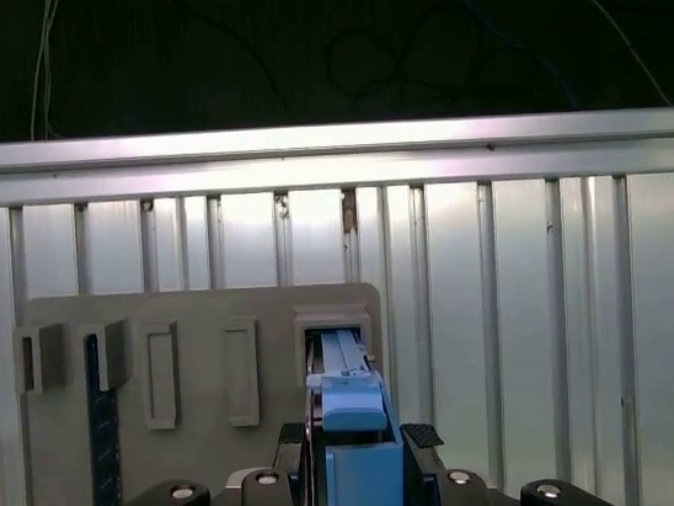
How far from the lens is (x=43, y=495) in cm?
27.9

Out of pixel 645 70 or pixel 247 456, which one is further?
pixel 645 70

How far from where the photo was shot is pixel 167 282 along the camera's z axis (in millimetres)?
286

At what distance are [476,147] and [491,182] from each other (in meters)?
0.02

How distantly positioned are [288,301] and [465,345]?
10.8 centimetres

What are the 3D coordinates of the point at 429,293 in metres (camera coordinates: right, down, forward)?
(0.055, 0.024, 0.290)

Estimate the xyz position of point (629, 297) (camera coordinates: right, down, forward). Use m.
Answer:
(0.174, 0.026, 0.293)

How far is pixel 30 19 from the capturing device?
3.689 feet

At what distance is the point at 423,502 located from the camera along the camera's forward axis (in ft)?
0.40

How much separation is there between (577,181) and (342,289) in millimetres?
153

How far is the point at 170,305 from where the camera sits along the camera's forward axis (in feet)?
0.91

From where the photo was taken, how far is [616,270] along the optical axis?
11.52 inches

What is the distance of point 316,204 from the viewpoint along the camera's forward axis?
28.9 cm

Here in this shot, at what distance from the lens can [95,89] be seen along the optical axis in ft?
3.68

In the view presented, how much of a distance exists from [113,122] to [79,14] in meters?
0.27

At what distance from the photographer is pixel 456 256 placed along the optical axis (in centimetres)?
29.1

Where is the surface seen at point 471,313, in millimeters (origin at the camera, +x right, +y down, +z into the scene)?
(80, 36, 291)

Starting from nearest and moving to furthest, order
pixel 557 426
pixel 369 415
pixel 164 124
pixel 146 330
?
pixel 369 415, pixel 146 330, pixel 557 426, pixel 164 124

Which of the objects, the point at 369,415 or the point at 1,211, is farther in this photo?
the point at 1,211

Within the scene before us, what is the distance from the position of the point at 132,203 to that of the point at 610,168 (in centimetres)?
28.4

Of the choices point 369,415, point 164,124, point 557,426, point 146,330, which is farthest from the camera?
point 164,124

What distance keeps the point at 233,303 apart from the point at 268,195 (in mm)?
67

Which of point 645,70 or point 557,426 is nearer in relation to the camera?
point 557,426
